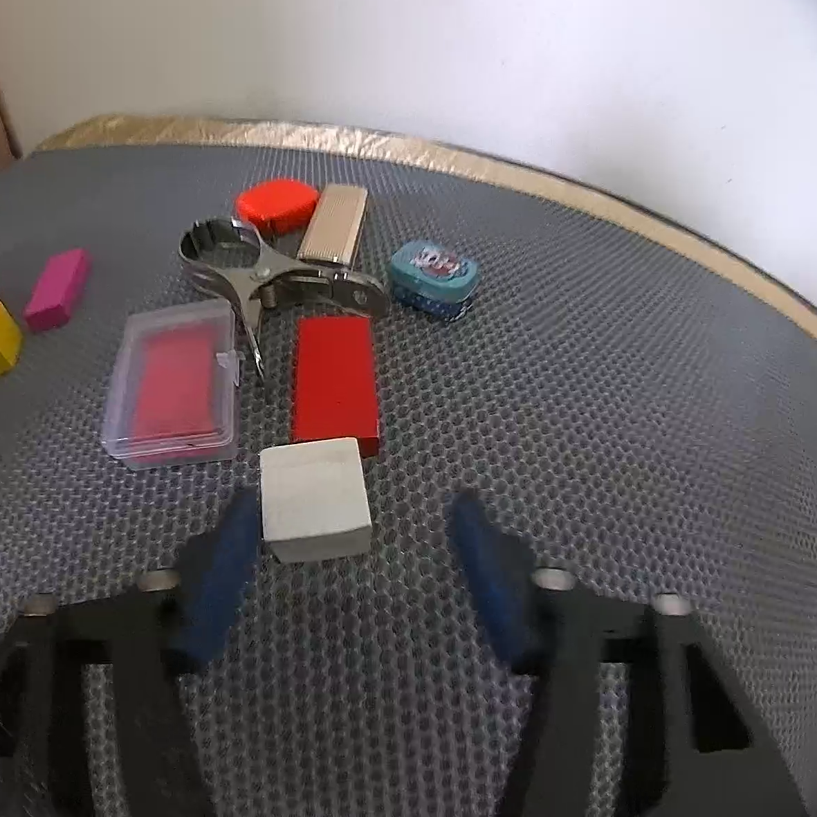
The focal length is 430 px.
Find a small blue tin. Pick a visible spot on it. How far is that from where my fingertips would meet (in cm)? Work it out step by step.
Where the fingertips would meet: pixel (356, 508), depth ≈ 12.9 cm
Small blue tin: pixel (431, 278), depth ≈ 18.6 cm
Ahead = object depth − fingertip depth = 18.6 − 12.9 = 5.7 cm
Right of the fingertips ≈ 3.4 cm
Down from the fingertips ≈ -8.7 cm
Straight-line distance = √(ahead² + right² + down²) = √(5.7² + 3.4² + (-8.7)²) = 10.9 cm
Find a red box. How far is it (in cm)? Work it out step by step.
Position in the image: (335, 359)
Opposite edges: (294, 383), (375, 387)
Apparent size = √((375 − 294)² + (387 − 383)²) = 81 px
Physical size ≈ 3.0 cm
Depth = focal length × physical size ÷ apparent size = 430 × 3.0 ÷ 81 = 15.9 cm
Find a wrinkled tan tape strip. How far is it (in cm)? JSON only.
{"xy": [108, 128], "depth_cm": 41.5}
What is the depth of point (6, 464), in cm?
14.9
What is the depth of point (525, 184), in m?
0.274
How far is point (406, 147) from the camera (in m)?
0.309
